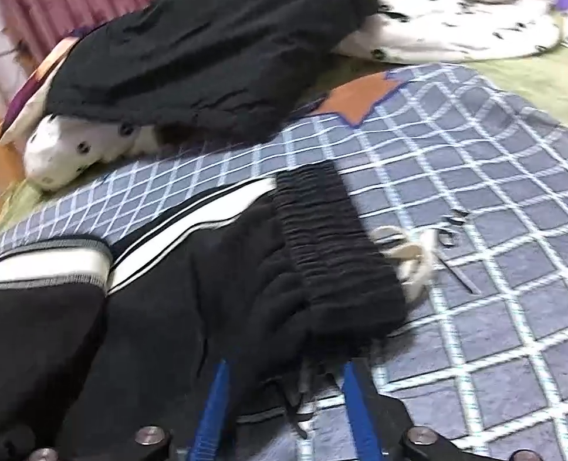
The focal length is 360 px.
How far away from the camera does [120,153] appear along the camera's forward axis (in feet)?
2.113

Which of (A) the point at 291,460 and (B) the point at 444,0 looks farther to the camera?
(B) the point at 444,0

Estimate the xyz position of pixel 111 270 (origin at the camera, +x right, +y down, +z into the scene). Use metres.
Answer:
(-0.166, 0.035, 0.319)

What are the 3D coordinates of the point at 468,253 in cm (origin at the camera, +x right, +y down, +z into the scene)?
(12.4, 1.3, 22.0)

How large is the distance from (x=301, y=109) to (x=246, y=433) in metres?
0.464

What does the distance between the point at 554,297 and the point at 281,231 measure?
0.565 ft

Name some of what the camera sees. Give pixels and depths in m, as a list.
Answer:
- grey checked quilt [543,298]: 0.169 m

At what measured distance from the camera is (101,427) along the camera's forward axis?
18.9 cm

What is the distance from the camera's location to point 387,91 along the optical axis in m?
0.458

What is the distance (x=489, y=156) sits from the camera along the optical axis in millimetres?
301

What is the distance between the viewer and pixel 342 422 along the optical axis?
0.529 feet

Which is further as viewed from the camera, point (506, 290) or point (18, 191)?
point (18, 191)

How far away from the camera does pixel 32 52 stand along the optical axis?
1.883 m

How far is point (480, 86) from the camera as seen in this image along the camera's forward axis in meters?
0.373

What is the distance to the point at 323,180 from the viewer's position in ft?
0.826

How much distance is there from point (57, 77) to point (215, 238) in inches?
23.20

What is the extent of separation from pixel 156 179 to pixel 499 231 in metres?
0.456

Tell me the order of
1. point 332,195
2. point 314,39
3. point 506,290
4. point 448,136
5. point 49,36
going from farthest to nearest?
point 49,36 → point 314,39 → point 448,136 → point 332,195 → point 506,290
